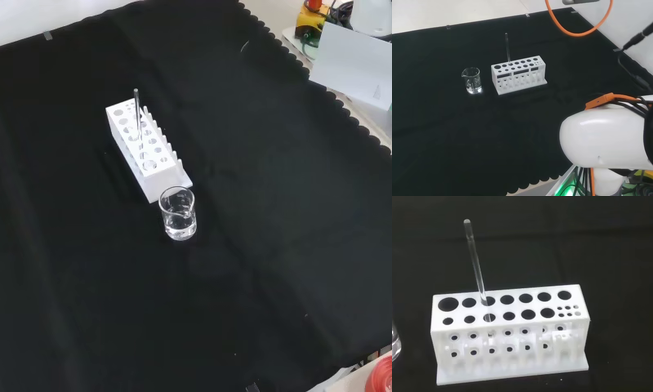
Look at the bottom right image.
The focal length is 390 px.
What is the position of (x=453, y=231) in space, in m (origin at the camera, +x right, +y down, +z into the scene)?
(-0.149, -0.137, 0.843)

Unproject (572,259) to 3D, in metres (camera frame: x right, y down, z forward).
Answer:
(0.102, -0.069, 0.786)

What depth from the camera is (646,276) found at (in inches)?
29.79

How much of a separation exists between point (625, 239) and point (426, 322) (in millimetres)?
453

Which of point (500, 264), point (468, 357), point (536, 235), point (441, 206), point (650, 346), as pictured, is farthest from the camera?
point (441, 206)

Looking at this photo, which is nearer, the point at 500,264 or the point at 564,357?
the point at 564,357

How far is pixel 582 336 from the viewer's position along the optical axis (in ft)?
1.937

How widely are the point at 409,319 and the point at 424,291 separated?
6.6 centimetres

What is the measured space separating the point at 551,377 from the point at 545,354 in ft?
0.115

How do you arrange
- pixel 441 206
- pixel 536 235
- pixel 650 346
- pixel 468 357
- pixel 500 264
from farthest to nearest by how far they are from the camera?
pixel 441 206 → pixel 536 235 → pixel 500 264 → pixel 650 346 → pixel 468 357

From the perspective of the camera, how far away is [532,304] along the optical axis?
0.580 m

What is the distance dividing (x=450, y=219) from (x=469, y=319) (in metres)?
0.376

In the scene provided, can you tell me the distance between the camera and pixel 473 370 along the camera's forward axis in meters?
0.596

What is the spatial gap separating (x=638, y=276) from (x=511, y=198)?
371mm

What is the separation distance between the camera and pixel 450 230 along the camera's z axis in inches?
33.25

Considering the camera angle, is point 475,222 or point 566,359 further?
point 475,222

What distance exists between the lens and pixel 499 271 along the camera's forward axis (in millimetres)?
757

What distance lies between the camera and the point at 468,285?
28.77 inches

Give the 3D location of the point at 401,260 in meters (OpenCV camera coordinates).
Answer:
(-0.240, -0.067, 0.774)

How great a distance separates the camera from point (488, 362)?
59.0 centimetres

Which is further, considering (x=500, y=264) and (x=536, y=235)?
(x=536, y=235)

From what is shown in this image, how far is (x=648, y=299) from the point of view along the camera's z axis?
2.347ft

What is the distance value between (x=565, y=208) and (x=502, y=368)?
1.518 feet
